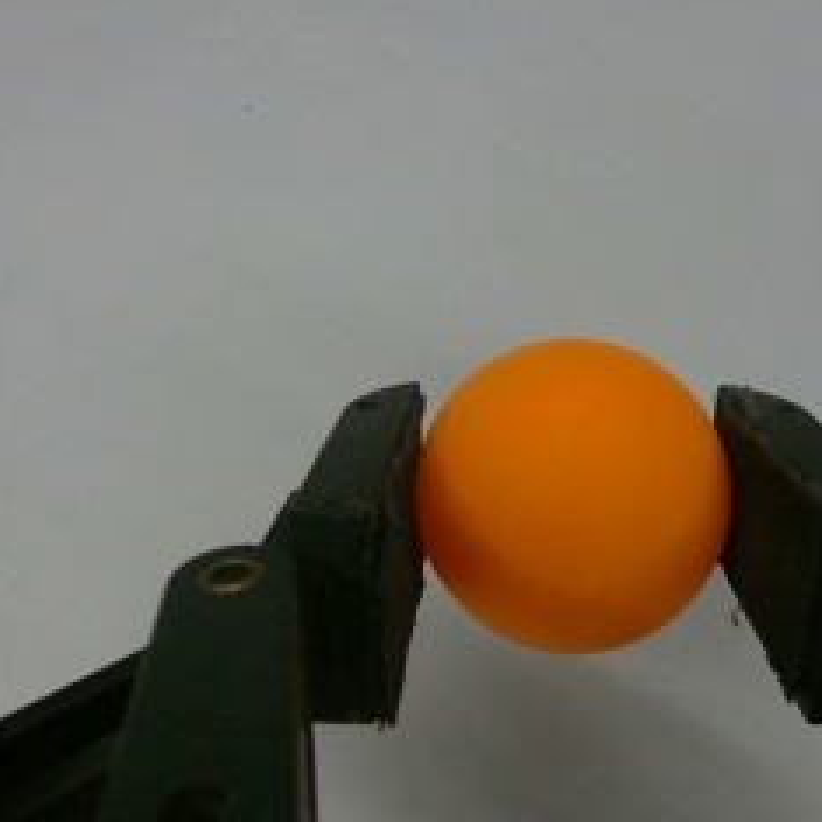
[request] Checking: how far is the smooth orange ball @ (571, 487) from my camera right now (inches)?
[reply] Approx. 3.0 in
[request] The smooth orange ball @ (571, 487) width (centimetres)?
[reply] Approx. 3.4 cm
